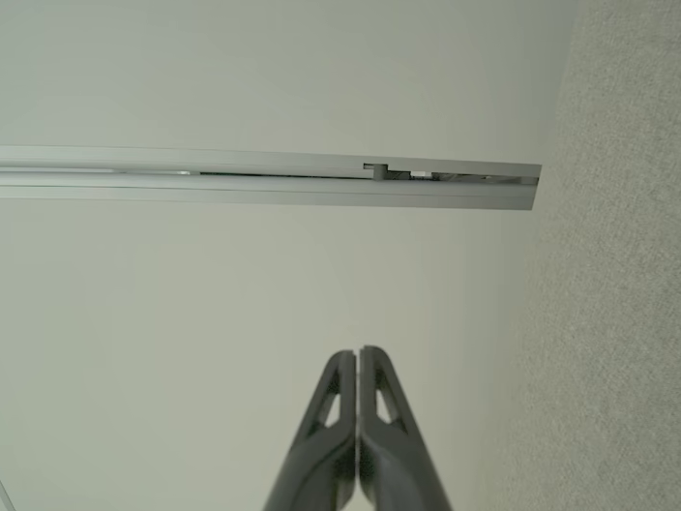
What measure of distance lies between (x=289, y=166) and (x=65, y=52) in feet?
1.036

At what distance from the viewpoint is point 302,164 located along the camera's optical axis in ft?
2.277

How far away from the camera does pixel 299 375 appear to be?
32.16 inches

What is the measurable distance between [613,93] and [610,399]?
0.169 m

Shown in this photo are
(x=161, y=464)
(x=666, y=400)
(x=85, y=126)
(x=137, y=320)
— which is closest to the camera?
(x=666, y=400)

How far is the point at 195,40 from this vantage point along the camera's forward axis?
0.640 metres

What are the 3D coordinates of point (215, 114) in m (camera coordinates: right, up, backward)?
(-0.168, 0.186, -0.673)

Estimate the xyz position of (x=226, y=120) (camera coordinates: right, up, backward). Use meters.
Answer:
(-0.154, 0.179, -0.675)

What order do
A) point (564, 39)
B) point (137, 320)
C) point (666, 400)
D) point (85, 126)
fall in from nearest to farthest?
point (666, 400)
point (564, 39)
point (85, 126)
point (137, 320)

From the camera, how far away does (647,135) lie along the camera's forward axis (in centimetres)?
23.1

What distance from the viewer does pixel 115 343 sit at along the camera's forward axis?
809 mm

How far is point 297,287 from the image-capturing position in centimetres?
75.6

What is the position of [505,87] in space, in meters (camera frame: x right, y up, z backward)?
(0.213, 0.215, -0.643)

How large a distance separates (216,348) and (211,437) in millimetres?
205

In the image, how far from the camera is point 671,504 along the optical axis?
0.583 ft

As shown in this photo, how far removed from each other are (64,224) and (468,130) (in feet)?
1.981

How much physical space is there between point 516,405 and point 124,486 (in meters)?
0.892

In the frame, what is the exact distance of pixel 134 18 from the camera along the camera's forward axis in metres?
0.634

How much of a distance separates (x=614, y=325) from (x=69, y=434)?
98.0 centimetres

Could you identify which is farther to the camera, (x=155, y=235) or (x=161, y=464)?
(x=161, y=464)

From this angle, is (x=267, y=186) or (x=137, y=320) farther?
(x=137, y=320)

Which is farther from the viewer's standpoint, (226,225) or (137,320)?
(137,320)

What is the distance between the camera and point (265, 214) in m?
0.717
